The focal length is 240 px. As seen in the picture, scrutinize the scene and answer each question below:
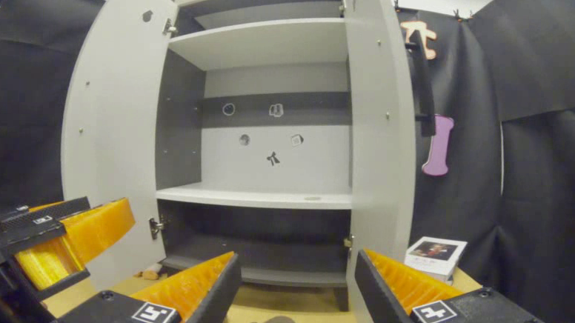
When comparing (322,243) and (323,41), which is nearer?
(323,41)

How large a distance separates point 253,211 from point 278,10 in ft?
2.413

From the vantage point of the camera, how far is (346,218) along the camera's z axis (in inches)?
27.02

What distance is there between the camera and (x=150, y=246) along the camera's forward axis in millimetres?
465

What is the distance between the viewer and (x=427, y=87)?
0.695 ft

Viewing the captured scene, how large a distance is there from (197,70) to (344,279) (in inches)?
32.08

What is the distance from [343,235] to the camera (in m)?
0.690

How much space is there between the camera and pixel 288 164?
29.02 inches

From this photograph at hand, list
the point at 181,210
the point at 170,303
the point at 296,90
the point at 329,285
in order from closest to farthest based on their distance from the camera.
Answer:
the point at 170,303
the point at 329,285
the point at 181,210
the point at 296,90

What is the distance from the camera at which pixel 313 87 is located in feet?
2.351

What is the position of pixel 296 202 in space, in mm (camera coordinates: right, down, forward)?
(18, 91, 455)

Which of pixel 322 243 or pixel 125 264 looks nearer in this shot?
pixel 125 264

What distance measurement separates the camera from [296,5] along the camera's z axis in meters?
0.566

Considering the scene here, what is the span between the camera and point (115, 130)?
0.381 meters

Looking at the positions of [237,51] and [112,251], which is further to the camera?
[237,51]

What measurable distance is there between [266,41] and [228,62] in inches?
7.97

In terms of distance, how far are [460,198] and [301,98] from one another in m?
0.835

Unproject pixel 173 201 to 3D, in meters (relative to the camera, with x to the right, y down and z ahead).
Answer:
(-0.315, 0.126, 0.595)

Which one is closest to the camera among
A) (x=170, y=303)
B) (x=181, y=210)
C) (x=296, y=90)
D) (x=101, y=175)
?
(x=170, y=303)

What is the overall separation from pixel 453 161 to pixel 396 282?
3.233ft

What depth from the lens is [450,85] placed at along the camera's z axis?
2.704ft

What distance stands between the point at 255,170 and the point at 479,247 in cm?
112.2

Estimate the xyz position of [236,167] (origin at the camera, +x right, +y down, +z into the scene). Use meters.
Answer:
(-0.168, 0.021, 0.772)
